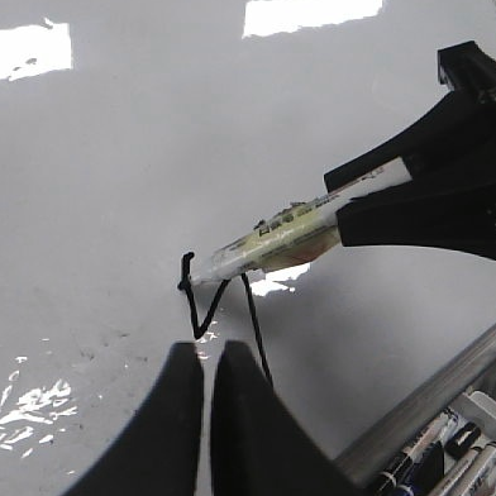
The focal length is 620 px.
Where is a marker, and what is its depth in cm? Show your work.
Position in the image: (289, 241)
Endpoints: (289, 207), (316, 257)
Size in pixels = √((316 - 289)² + (257 - 207)²) = 57 px
True size ≈ 2.6 cm
Depth = focal length × true size / size in pixels = 620 × 2.6 / 57 = 28.3 cm
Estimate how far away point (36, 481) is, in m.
0.249
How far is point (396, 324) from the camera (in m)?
0.397
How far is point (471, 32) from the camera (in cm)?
54.9
